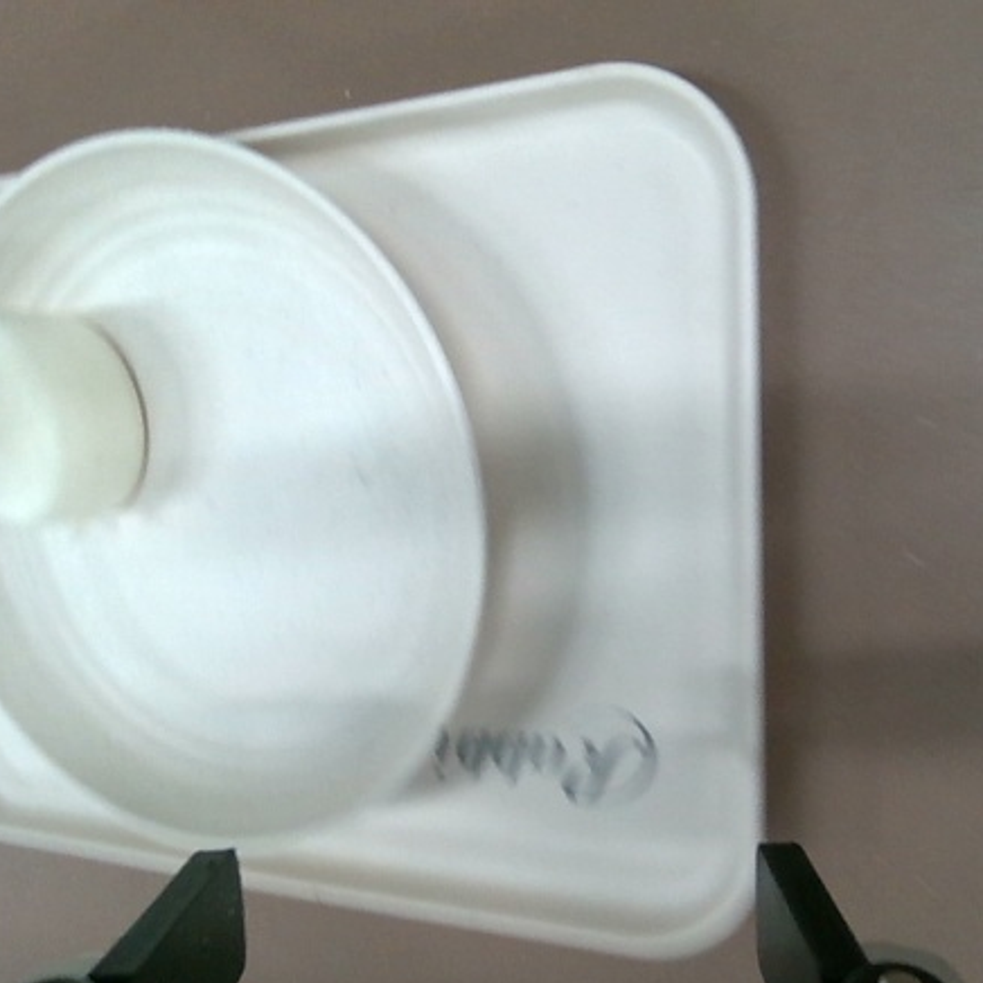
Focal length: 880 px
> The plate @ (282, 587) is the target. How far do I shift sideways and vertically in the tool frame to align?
0.071 m to the left and 0.035 m up
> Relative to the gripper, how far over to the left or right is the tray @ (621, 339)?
0.027 m to the right
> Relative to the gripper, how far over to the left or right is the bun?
0.132 m to the left
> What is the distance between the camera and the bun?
about 0.237 m
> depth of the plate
about 0.261 m
